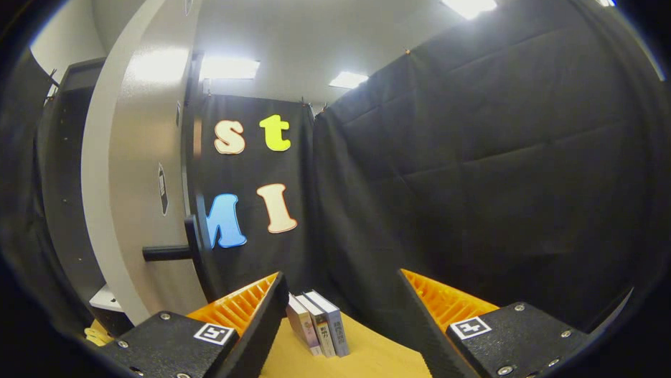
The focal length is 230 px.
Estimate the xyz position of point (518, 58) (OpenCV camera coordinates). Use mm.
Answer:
(565, -450, 443)

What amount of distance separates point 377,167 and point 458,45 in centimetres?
72.7

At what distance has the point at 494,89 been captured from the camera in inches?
21.76

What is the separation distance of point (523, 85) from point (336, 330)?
963 mm

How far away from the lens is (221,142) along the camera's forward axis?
4.384 feet

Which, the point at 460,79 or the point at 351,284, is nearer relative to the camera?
the point at 460,79

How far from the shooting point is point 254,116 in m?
1.507

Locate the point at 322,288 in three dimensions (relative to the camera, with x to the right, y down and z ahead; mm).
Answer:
(-90, 765, 1448)

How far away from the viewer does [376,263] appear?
3.680 feet

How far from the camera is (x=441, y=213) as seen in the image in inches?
31.64

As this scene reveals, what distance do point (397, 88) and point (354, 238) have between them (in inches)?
35.15

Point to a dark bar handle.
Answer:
(167, 254)

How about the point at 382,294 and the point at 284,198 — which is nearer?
the point at 382,294

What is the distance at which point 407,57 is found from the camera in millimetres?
850

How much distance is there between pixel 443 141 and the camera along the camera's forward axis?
0.766 meters

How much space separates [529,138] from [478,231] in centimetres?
38.0

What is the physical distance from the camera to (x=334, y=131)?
4.659 ft

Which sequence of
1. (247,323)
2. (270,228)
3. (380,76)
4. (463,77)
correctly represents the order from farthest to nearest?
(270,228) → (380,76) → (463,77) → (247,323)
